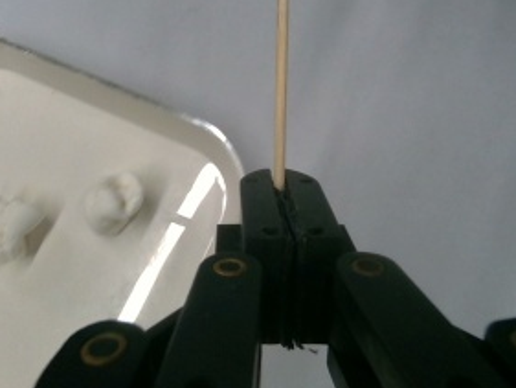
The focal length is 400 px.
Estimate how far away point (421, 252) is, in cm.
15.2
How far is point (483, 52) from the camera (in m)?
0.16
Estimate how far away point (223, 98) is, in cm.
16.9
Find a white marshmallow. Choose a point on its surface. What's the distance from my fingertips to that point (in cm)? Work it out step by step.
Where the fingertips would meet: pixel (269, 206), depth ≈ 11.4 cm
White marshmallow: pixel (114, 197), depth ≈ 14.3 cm
Forward = object depth − fingertip depth = 14.3 − 11.4 = 2.9 cm
Right of the fingertips ≈ -5.3 cm
Down from the fingertips ≈ -0.1 cm
Distance = √(forward² + right² + down²) = √(2.9² + (-5.3)² + (-0.1)²) = 6.0 cm
